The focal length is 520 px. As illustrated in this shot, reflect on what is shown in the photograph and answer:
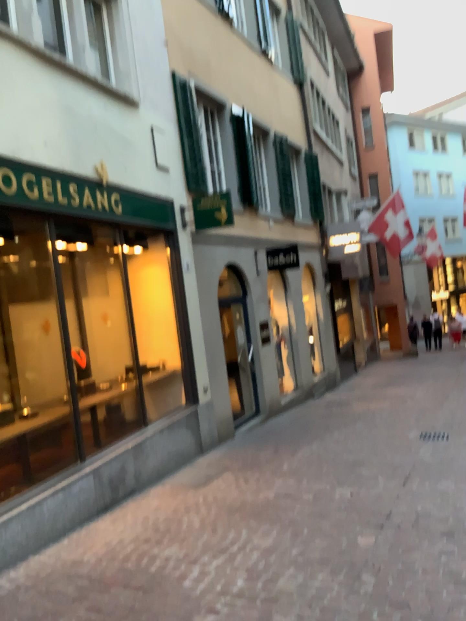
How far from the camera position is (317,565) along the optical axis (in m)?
3.23

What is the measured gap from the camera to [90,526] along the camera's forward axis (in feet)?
14.2

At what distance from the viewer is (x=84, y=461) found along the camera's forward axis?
474 cm

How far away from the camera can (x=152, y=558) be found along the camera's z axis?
359cm

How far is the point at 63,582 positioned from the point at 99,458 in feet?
4.79

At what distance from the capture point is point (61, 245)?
15.4ft

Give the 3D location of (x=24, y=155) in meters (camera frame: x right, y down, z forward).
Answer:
(-1.68, -1.20, 4.21)

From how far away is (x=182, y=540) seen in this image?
3826mm

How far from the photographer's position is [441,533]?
356 cm

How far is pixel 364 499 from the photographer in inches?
170

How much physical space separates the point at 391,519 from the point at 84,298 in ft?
10.7

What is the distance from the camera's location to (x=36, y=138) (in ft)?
14.0

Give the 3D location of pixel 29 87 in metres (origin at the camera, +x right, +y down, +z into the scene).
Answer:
(-1.67, -1.78, 4.26)

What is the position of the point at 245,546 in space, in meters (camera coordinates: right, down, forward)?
(0.09, 1.69, 3.63)
